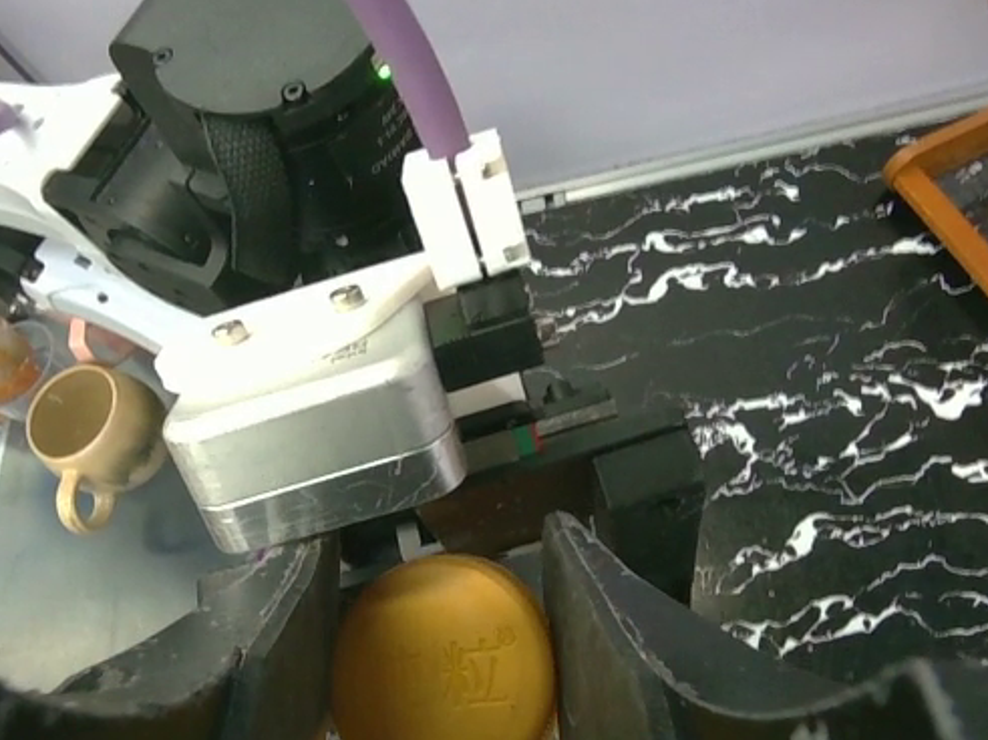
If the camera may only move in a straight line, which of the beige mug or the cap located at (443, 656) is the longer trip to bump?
The beige mug
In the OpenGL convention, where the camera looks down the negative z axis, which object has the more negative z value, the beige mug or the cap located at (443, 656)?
The beige mug
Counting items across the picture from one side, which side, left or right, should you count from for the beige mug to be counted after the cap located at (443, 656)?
Right
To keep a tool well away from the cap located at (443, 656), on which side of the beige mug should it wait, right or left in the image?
Left
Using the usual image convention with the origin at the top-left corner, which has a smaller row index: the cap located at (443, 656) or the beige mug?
The beige mug
